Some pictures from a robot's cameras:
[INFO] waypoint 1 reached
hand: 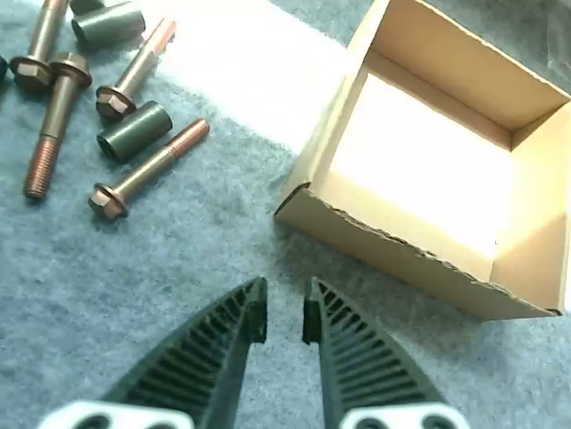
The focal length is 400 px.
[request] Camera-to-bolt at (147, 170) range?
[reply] about 19.8 cm
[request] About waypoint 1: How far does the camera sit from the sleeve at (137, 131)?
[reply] about 19.7 cm
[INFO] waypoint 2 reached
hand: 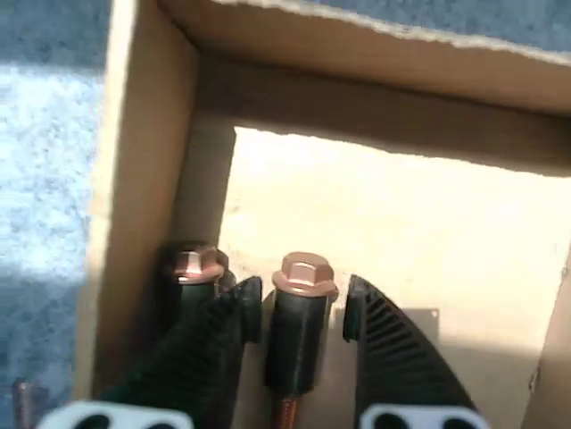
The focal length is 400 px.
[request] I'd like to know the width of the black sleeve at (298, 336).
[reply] about 1.5 cm
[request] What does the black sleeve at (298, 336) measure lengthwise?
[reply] about 3.1 cm
